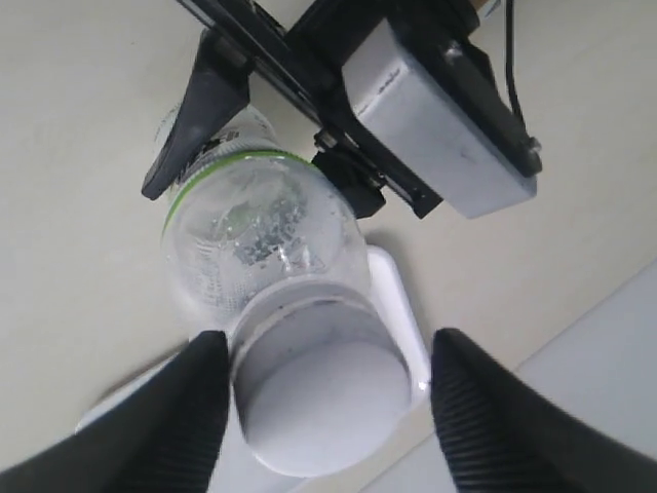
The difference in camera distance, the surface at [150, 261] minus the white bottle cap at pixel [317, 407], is 0.215 meters.
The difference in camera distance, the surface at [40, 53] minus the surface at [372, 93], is 0.118 meters.
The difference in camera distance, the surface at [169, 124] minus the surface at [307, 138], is -0.056 meters.
